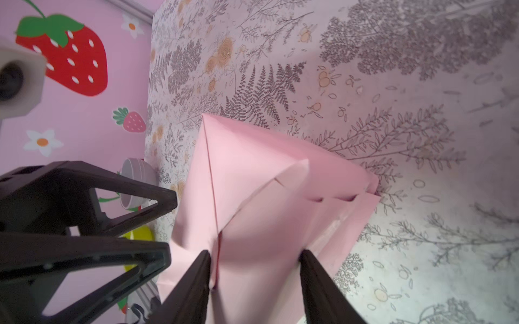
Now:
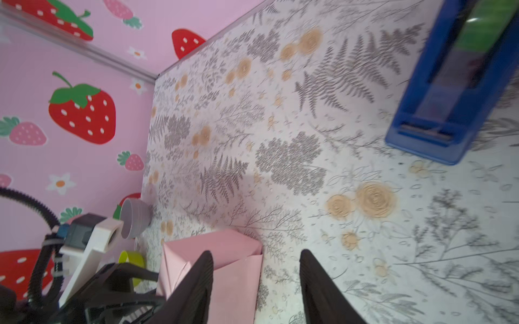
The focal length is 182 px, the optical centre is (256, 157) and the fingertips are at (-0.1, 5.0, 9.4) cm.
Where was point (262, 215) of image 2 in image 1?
[340, 138]
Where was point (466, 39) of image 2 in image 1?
out of view
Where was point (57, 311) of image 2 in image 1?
out of view
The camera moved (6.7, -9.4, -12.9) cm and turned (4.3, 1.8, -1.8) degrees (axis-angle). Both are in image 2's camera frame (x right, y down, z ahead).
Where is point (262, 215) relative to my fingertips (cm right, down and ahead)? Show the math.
In image 1: (340, 138)
Lens distortion: small
Corrected for the turn = (340, 138) rotated by (-4.3, -1.8, 1.8) degrees = (333, 154)
Disparity in x = 333 − 262 = 71 px
Pixels from centre = 333 − 256 = 77 px
Depth = (focal length × move right − pixels from centre × move ahead) / disparity = (182 × 6.7 − 77 × (-12.9)) / 71 = (1219.4 − (-993.3)) / 71 = 2212.7 / 71 = 31.2 cm
Right of the camera ≈ 0.9 cm
Down from the camera ≈ 9.3 cm
From the fingertips = (right, down, depth) − fingertips = (0.9, 9.3, 31.2) − (-0.1, 5.0, 9.4) = (1.0, 4.3, 21.8) cm
Would closing now pinch that exact spot? no
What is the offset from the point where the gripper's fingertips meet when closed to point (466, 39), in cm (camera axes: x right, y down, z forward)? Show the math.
In image 1: out of view, so can't triangulate
Depth by eye ≈ 13.2 cm
Right of the camera ≈ 15.3 cm
Down from the camera ≈ -8.0 cm
From the fingertips = (right, down, depth) − fingertips = (15.3, -8.0, 13.2) − (-0.1, 5.0, 9.4) = (15.4, -13.0, 3.8) cm
Would closing now pinch that exact spot? no
